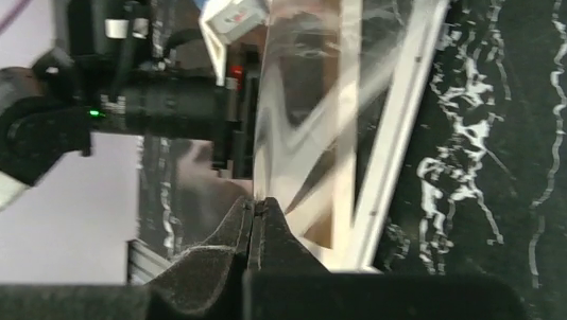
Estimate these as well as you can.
The distance from the surface at (190, 182) to the surface at (408, 108) is 0.40 meters.
The surface at (469, 175) has a depth from the camera of 0.37 meters.
The surface at (190, 182) appears at a camera distance of 0.69 meters.
The Euclidean distance from the surface at (493, 214) to the surface at (467, 261) measures 0.05 meters.
The actual distance between the surface at (546, 238) and the surface at (469, 175) is close to 0.07 meters.
In camera coordinates, the surface at (467, 261) has a depth of 0.38 meters.
The estimated depth of the surface at (493, 214) from the camera is 0.36 meters.
Of the surface at (408, 108) and the surface at (546, 238), the one with the larger depth is the surface at (408, 108).
